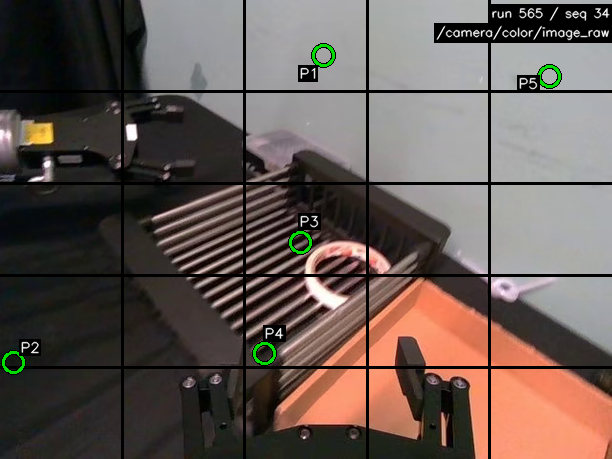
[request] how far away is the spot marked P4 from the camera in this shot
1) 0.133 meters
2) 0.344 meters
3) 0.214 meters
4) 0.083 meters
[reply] 2) 0.344 meters
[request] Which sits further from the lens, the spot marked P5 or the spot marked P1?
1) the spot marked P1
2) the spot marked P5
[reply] 1) the spot marked P1
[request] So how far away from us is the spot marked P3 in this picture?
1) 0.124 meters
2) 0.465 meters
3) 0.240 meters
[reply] 2) 0.465 meters
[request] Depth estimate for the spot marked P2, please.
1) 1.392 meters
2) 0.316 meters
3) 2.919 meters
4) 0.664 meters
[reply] 2) 0.316 meters
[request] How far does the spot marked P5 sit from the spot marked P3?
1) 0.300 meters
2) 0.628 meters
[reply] 1) 0.300 meters
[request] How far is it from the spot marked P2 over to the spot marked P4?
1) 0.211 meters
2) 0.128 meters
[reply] 1) 0.211 meters
